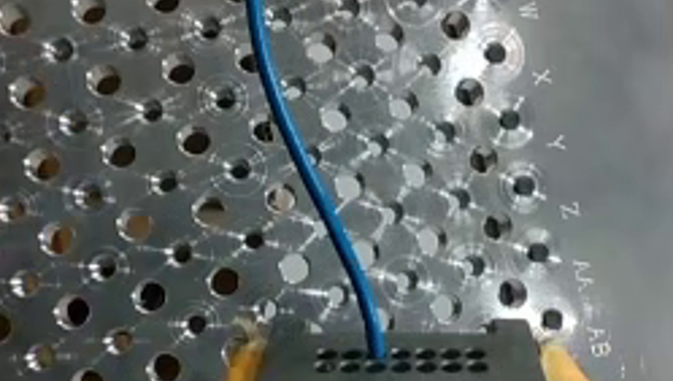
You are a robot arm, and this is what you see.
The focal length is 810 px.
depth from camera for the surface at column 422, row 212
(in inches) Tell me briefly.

9.2 in.

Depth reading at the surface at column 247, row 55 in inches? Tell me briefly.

Somewhere near 9.3 in.

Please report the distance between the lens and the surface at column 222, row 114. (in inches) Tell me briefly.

About 9.1 in.

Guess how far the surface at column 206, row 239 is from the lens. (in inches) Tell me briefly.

That's 8.9 in.

